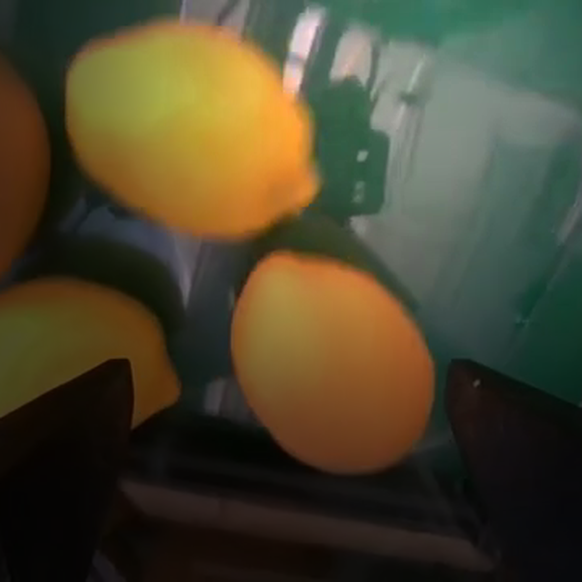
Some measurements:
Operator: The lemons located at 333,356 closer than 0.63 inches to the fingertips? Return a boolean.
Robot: False
